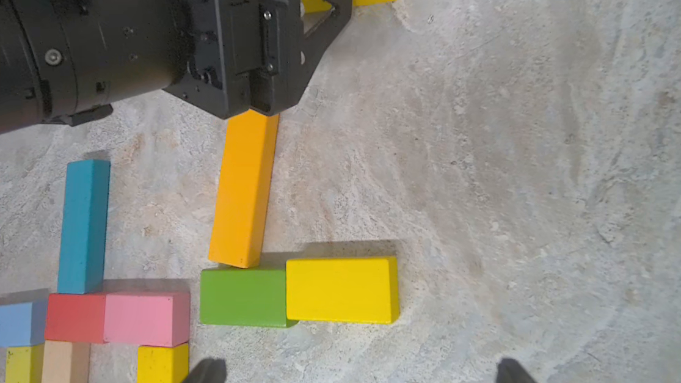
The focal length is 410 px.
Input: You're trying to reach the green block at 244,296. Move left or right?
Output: left
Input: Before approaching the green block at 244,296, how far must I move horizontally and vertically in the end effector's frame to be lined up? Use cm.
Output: The alignment correction needed for the green block at 244,296 in the gripper's own frame is 6.5 centimeters to the left and 9.4 centimeters down.
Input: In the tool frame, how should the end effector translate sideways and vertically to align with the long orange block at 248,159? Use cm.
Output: The sideways and vertical offset from the gripper's axis to the long orange block at 248,159 is 6.7 centimeters to the left and 3.4 centimeters down.
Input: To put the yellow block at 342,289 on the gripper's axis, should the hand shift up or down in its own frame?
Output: In the gripper frame, the vertical direction toward the yellow block at 342,289 is down.
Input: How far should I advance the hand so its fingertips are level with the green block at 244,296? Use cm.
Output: Still 11.2 centimeters.
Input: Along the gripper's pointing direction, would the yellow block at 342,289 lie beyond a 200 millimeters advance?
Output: no
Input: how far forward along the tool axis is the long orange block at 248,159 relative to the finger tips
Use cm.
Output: Around 15.8 centimeters to go.
